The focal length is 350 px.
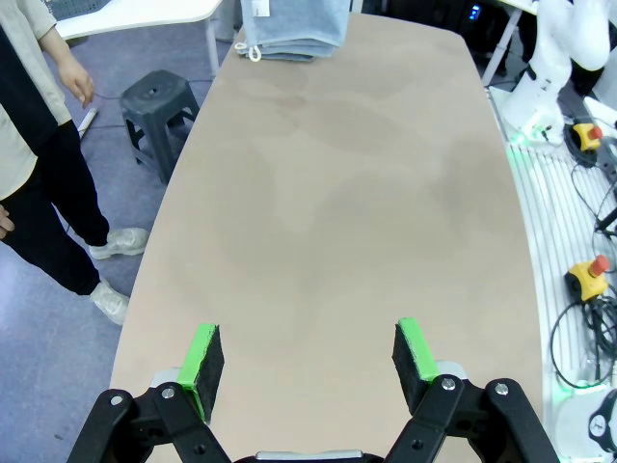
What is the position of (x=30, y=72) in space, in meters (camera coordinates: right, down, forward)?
(-0.645, -0.388, 0.559)

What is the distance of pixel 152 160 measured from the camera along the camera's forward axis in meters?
1.555

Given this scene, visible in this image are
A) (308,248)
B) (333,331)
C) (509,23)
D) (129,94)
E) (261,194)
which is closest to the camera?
(333,331)

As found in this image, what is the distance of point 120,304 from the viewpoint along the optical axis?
1252 mm

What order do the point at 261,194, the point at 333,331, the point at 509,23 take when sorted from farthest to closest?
the point at 509,23, the point at 261,194, the point at 333,331

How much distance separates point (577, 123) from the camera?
81.7cm

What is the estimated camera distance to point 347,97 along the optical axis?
2.078 ft

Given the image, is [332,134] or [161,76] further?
[161,76]

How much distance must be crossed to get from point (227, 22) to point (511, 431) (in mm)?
2851

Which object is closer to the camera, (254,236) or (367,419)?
(367,419)

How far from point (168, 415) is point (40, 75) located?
2.976 feet

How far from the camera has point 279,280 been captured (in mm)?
460

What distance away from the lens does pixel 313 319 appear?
43.7cm

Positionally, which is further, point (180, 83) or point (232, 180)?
point (180, 83)

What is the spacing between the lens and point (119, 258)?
1414 mm

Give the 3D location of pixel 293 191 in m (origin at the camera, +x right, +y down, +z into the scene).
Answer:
(-0.020, -0.072, 0.526)

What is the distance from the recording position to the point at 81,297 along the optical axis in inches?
51.07

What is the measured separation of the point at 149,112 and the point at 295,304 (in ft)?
3.768

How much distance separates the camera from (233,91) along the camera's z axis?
24.96 inches

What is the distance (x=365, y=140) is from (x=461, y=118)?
0.229m

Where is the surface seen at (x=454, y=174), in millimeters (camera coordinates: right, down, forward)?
(255, -112, 561)

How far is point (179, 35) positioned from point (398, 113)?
237.8cm

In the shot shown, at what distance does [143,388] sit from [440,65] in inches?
34.09
